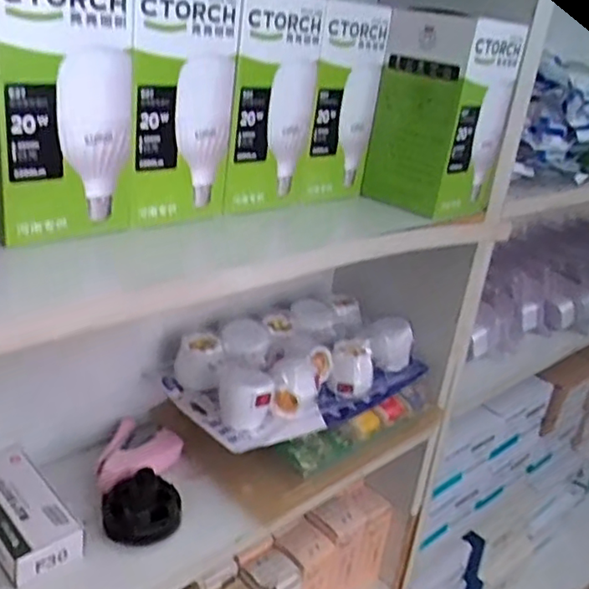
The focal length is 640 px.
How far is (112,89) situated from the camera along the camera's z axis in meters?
0.426

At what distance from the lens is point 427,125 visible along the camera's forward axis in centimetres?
59.0

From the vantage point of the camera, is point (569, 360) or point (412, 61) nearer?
point (412, 61)

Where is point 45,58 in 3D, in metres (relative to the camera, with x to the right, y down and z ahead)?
(-0.151, -0.143, 0.387)

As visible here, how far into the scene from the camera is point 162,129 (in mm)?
467

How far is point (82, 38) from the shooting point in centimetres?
39.8

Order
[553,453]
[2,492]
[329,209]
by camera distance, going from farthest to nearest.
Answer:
[553,453] > [329,209] > [2,492]

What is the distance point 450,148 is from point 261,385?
0.902 ft

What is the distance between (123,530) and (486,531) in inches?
30.64

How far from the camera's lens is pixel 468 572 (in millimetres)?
1140

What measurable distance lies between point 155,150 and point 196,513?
0.320 metres

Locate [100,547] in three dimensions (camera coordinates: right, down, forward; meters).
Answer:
(-0.166, 0.217, 0.548)

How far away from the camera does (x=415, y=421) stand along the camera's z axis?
744mm

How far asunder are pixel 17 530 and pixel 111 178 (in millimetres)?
290

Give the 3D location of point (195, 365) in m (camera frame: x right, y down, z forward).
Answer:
(-0.099, 0.070, 0.638)

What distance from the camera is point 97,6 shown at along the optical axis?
0.397 m

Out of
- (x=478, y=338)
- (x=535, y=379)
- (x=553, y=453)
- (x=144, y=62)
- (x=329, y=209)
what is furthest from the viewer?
(x=553, y=453)

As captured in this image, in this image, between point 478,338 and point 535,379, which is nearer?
point 478,338

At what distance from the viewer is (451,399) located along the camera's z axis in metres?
0.792

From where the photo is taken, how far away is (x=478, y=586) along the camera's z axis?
45.15 inches

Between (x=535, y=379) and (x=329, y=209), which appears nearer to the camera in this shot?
(x=329, y=209)

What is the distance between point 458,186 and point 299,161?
0.155m

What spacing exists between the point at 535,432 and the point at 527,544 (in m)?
0.295
